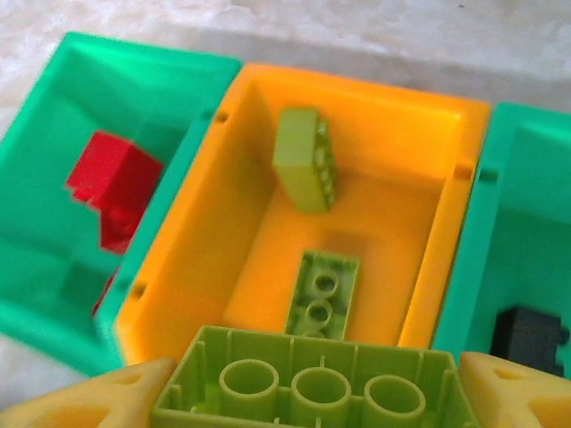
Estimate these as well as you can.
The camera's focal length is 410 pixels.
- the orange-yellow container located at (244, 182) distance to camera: 0.22 m
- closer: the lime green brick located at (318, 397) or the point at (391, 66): the lime green brick located at (318, 397)
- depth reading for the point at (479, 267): 0.15 m
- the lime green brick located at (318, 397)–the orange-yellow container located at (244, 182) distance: 0.16 m
